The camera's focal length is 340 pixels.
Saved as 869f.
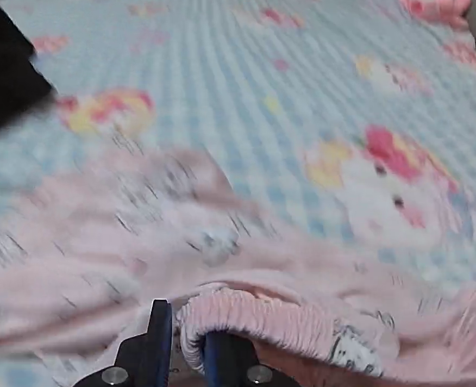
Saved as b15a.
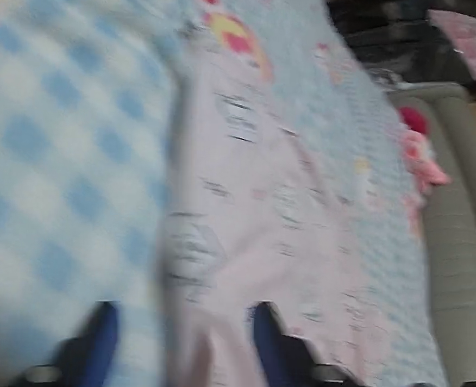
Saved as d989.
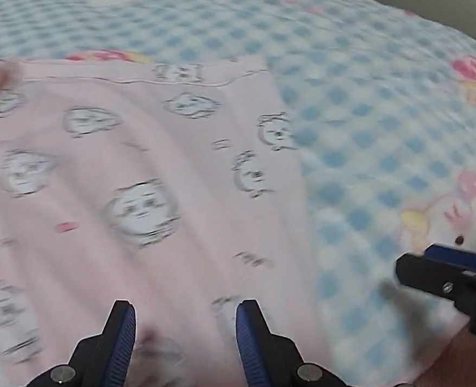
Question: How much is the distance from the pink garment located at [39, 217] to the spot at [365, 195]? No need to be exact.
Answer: 21 centimeters

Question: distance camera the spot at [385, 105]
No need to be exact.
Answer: 27 centimeters

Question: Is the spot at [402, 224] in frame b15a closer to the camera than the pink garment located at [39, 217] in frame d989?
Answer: No

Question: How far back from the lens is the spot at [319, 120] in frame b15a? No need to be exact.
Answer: 49 centimeters

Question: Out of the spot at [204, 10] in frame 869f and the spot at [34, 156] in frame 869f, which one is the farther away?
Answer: The spot at [204, 10] in frame 869f

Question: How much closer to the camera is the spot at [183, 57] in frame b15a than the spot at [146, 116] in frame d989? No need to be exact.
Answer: 6 centimeters

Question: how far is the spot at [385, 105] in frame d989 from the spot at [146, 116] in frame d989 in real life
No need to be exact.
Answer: 20 centimeters

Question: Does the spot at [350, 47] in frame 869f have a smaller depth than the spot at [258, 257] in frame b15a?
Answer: No

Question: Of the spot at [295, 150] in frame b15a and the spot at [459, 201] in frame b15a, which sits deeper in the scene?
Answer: The spot at [459, 201] in frame b15a

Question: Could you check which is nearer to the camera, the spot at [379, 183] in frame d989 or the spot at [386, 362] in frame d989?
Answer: The spot at [386, 362] in frame d989

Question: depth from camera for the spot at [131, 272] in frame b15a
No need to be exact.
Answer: 12 centimeters

